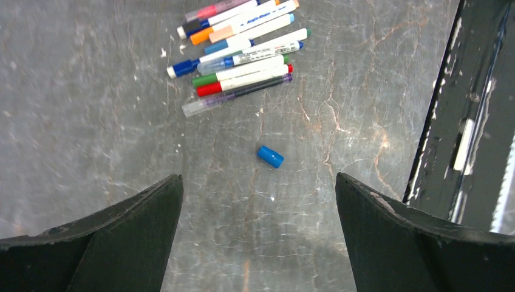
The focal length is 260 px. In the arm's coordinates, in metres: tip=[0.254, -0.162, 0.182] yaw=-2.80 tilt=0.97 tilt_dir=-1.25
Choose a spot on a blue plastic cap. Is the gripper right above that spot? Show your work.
Blue plastic cap: at (220, 45)
Where the gripper would land: (254, 174)
Gap right in the picture ≈ -0.041 m
Gap up in the picture ≈ 0.158 m
Picture right, in the arm's axes = (cos(yaw), sin(yaw)) = (cos(-2.80), sin(-2.80)) = (-0.942, -0.335)
Picture up, in the arm's axes = (-sin(yaw), cos(yaw)) = (0.335, -0.942)
Move = gap right · picture right + gap up · picture up = -0.041 · (-0.942, -0.335) + 0.158 · (0.335, -0.942) = (0.092, -0.135) m
Target = tip + move = (0.254, -0.162) + (0.092, -0.135) = (0.346, -0.297) m
Distance to move = √(0.092² + (-0.135)²) = 0.163 m
Lined up (within 0.02 m)? 0.163 ≥ 0.02, so no
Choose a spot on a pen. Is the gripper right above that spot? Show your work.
Pen: at (209, 103)
Where the gripper would land: (254, 174)
Gap right in the picture ≈ -0.054 m
Gap up in the picture ≈ 0.086 m
Picture right, in the arm's axes = (cos(yaw), sin(yaw)) = (cos(-2.80), sin(-2.80)) = (-0.942, -0.335)
Picture up, in the arm's axes = (-sin(yaw), cos(yaw)) = (0.335, -0.942)
Move = gap right · picture right + gap up · picture up = -0.054 · (-0.942, -0.335) + 0.086 · (0.335, -0.942) = (0.080, -0.063) m
Target = tip + move = (0.254, -0.162) + (0.080, -0.063) = (0.334, -0.225) m
Distance to move = √(0.080² + (-0.063)²) = 0.102 m
Lined up (within 0.02 m)? 0.102 ≥ 0.02, so no
